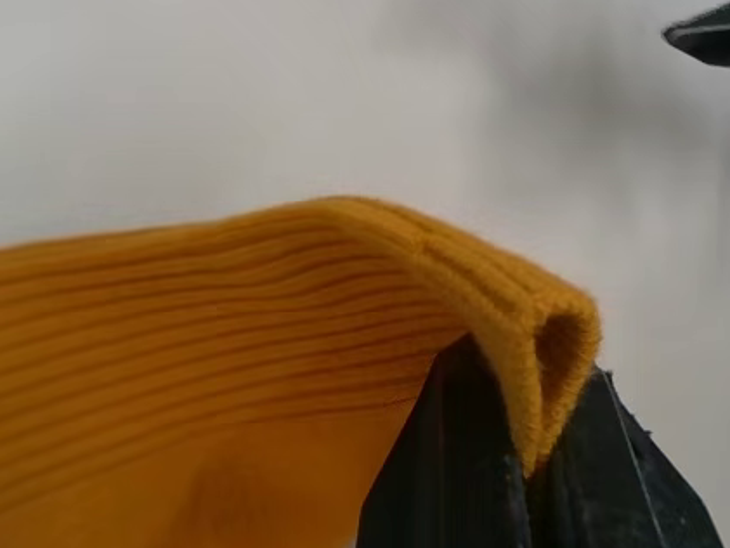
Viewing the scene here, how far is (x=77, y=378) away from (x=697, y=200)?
27.3 centimetres

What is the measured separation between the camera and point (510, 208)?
0.235m

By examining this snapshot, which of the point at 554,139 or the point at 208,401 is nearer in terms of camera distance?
the point at 208,401

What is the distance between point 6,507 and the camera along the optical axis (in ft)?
0.352

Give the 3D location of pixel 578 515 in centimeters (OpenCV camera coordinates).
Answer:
(1.9, 2.1, 5.9)

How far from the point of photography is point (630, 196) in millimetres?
272

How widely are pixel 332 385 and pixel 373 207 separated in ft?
0.114

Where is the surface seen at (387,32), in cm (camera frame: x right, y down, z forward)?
(0.9, -9.3, 26.4)

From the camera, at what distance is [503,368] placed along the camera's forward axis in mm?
67

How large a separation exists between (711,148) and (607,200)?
10.7 cm

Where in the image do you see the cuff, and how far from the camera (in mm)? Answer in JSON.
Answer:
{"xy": [526, 323], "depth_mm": 66}

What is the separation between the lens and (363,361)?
0.102 metres

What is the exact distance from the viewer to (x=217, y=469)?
11.3cm

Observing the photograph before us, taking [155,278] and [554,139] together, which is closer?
[155,278]

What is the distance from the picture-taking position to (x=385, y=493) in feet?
0.209

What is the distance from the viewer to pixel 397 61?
25.6cm

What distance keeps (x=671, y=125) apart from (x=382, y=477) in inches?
12.27

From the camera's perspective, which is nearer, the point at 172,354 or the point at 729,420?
the point at 172,354
